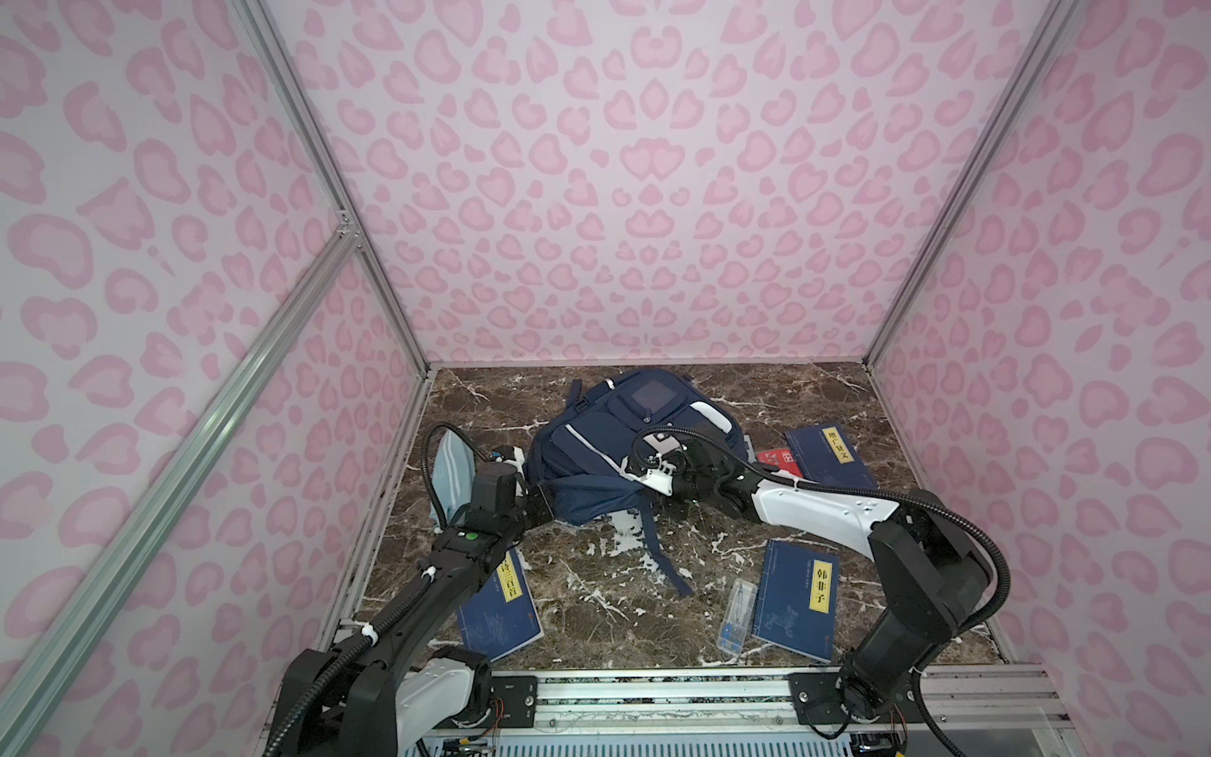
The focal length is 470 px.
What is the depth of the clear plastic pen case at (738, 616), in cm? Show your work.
Endpoints: (728, 652), (747, 580)
Actual size ≈ 12.6 cm
Size in the image = √((747 − 728)² + (652 − 580)²) = 74 px
Depth = focal length × actual size / size in the image = 470 × 12.6 / 74 = 80.0 cm
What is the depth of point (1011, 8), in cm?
71.7
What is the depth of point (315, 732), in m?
0.423
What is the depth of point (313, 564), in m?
0.859
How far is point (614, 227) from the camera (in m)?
0.988
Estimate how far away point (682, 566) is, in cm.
89.1
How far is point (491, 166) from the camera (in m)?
0.894
